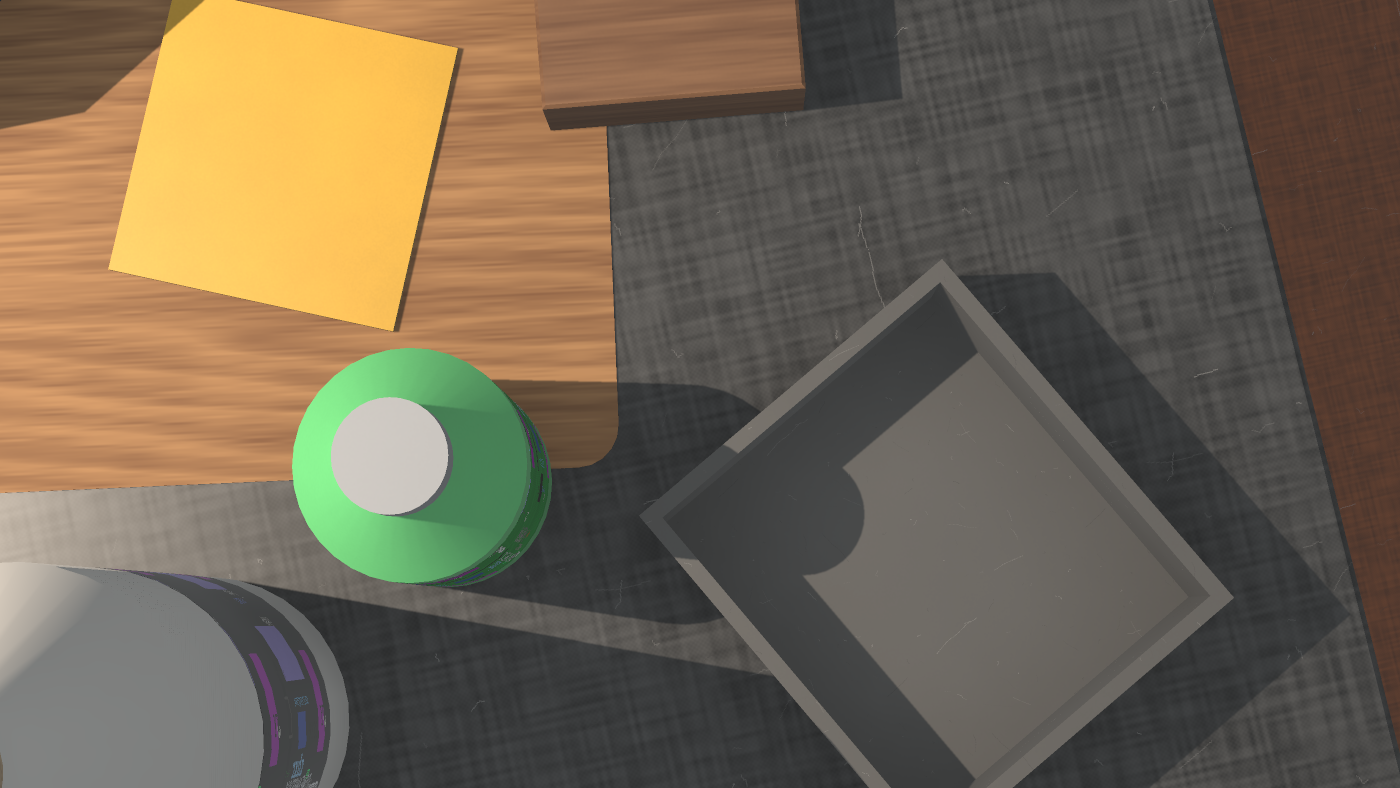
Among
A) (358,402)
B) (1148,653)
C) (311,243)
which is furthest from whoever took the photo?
(311,243)

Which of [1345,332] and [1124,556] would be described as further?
[1345,332]

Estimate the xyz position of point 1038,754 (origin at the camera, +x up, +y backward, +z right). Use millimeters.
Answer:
(-103, -822, 97)

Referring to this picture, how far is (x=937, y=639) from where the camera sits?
865 millimetres

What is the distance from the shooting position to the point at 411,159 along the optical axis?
879mm

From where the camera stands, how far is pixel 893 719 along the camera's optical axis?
863 mm

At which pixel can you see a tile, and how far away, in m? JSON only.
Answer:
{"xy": [284, 160], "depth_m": 0.879}

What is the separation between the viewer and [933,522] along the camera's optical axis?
2.847ft

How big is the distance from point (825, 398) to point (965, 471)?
0.157 feet

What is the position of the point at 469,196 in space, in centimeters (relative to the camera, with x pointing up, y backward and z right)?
(6.1, -88.0, -7.1)

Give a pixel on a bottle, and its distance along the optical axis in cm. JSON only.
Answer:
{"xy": [420, 470], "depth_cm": 72.9}

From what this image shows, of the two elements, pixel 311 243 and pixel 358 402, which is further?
pixel 311 243

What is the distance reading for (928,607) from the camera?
2.840ft

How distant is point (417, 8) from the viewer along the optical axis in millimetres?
885

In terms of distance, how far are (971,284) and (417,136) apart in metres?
0.176

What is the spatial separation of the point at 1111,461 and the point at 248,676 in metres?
0.263

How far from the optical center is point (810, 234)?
2.882 feet

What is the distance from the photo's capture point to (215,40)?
882mm

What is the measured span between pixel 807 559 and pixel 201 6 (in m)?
0.252
